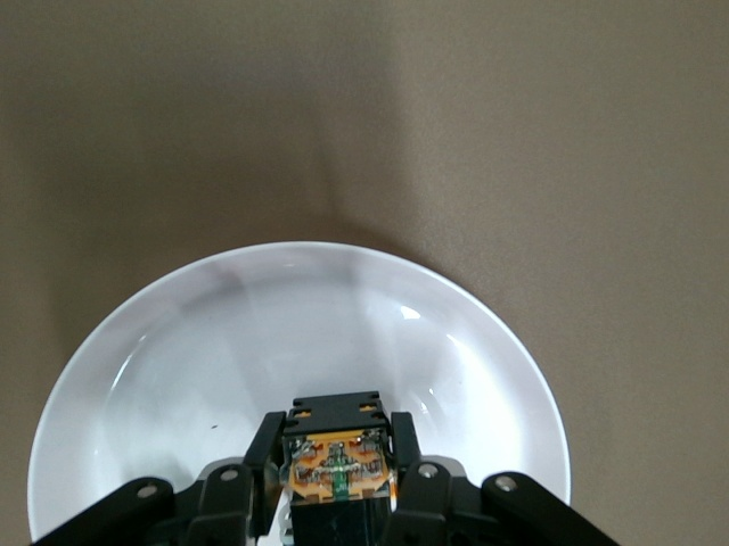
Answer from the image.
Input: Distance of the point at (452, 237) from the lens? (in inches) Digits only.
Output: 6.2
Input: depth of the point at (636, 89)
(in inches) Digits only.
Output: 6.1
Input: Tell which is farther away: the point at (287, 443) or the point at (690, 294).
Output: point at (690, 294)
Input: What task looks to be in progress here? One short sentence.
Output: The gripper seems to be picking up or placing a small boxy part with orange innards at a round white dish.
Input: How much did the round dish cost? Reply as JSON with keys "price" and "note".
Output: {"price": null, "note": "can't tell the price from the photo"}
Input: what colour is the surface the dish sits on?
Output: Brownish tan
